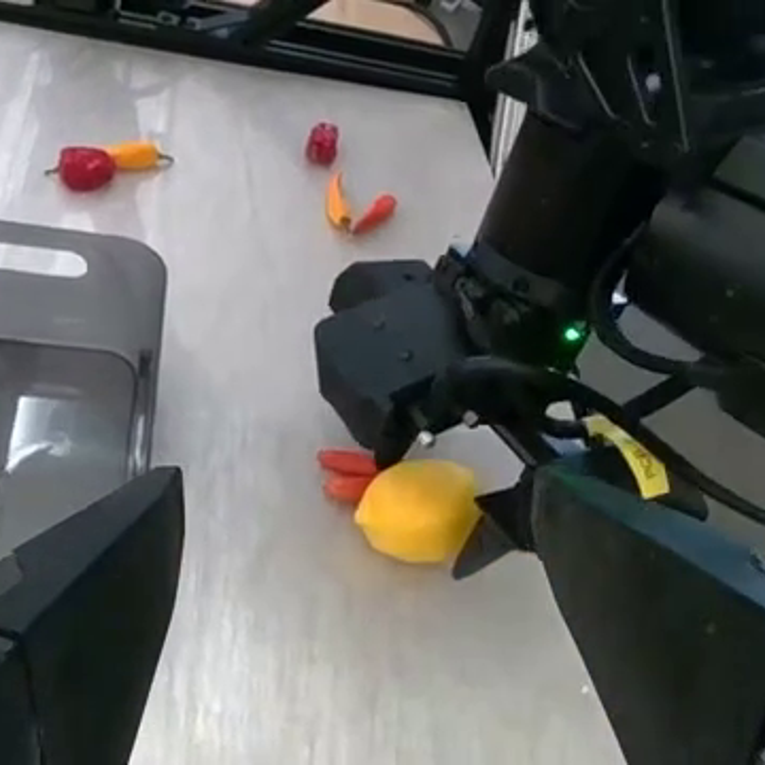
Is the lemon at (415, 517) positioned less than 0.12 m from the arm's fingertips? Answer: No.
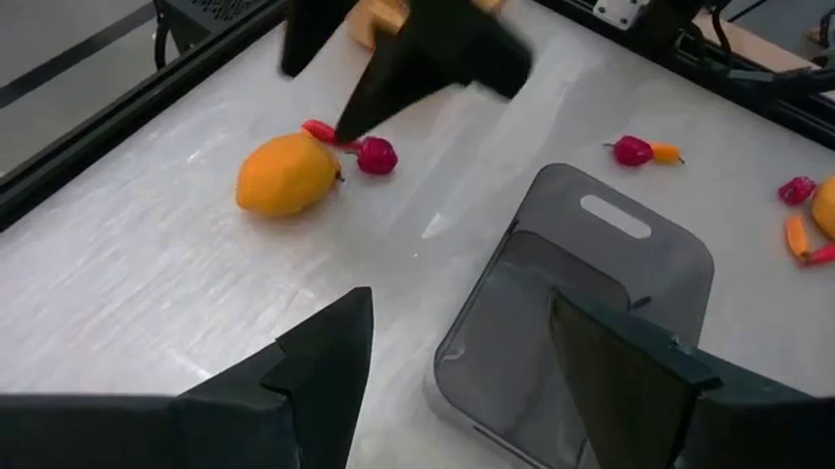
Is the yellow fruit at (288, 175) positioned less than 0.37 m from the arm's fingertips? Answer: Yes.
